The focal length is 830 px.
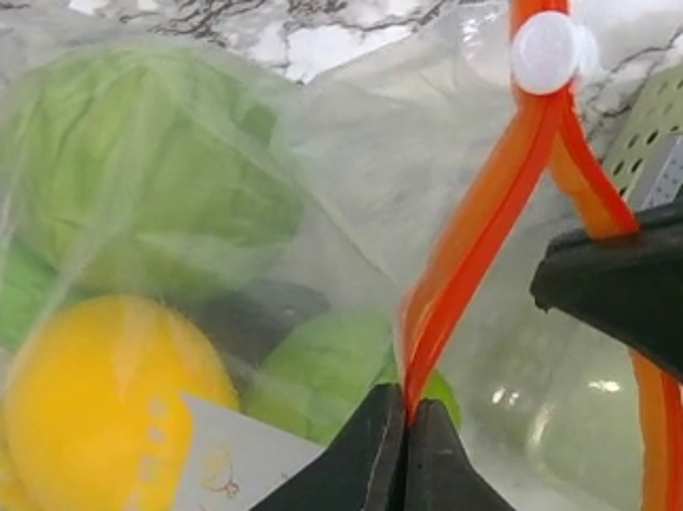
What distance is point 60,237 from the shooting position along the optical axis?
29.7cm

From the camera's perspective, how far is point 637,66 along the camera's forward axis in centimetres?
40.0

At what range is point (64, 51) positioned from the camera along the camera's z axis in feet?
1.108

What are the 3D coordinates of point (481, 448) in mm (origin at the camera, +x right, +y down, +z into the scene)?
(67, 92, 385)

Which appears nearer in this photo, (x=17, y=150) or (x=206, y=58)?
(x=17, y=150)

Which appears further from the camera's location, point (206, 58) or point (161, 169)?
point (206, 58)

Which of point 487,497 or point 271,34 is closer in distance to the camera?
point 487,497

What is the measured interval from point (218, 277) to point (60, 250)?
0.054 meters

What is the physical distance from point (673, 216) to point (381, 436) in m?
0.100

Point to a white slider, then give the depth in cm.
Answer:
[544,53], 15.2 cm

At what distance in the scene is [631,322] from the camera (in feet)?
0.633

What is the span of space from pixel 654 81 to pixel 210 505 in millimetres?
284

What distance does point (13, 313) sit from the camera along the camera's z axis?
0.989 ft

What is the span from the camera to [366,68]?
362 millimetres

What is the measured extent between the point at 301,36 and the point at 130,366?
171 mm

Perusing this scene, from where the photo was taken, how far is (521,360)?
380 mm

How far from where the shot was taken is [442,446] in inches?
4.34

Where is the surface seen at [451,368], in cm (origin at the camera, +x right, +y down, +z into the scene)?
(5.1, 5.3, 38.0)
